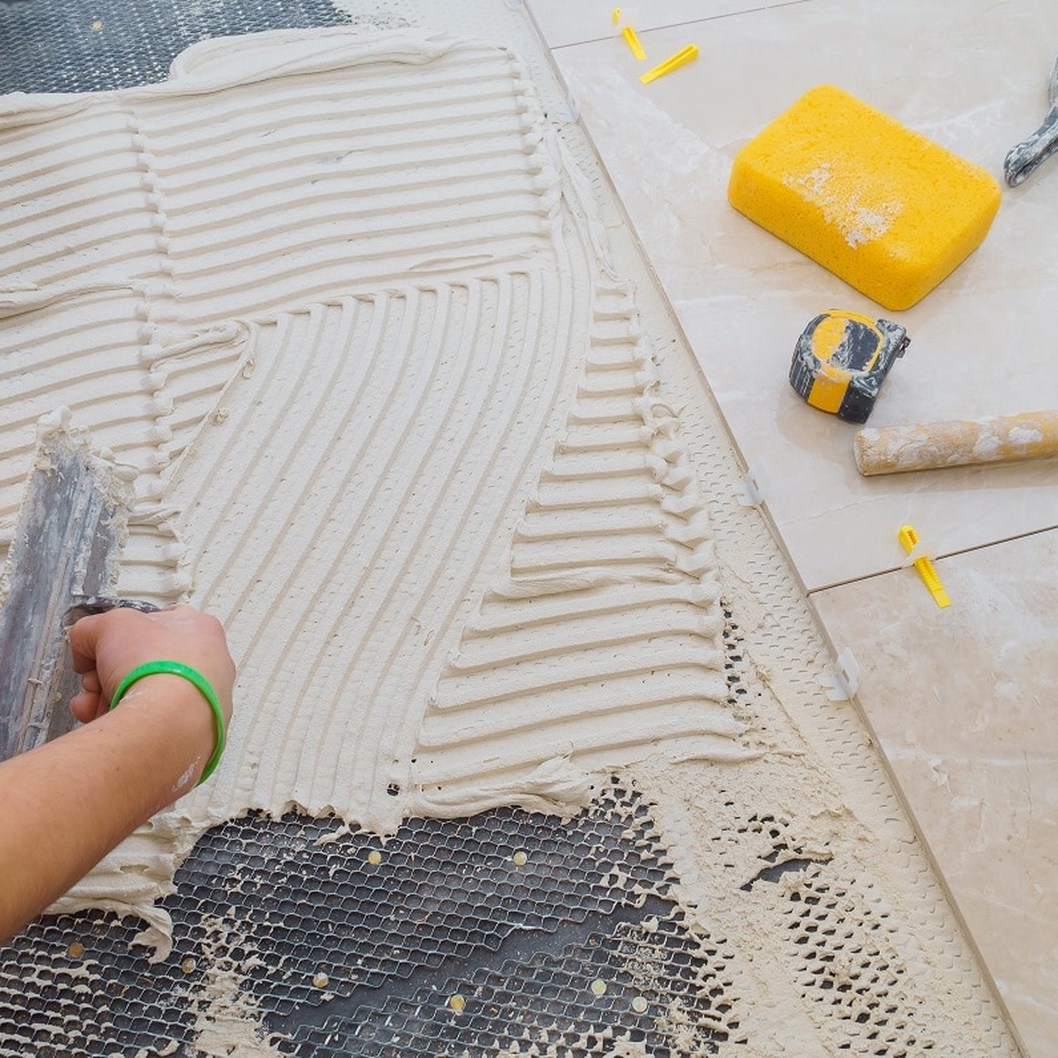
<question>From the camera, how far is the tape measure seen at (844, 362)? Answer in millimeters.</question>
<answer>1187 millimeters</answer>
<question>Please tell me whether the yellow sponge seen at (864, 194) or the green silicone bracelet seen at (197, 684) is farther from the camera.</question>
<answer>the yellow sponge</answer>
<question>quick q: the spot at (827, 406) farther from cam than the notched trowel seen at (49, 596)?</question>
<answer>yep</answer>
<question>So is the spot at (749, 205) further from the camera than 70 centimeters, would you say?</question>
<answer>yep</answer>
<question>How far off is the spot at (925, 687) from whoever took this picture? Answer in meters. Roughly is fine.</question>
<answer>1.11 meters</answer>
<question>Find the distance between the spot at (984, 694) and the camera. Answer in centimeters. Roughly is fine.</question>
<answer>110 centimeters</answer>
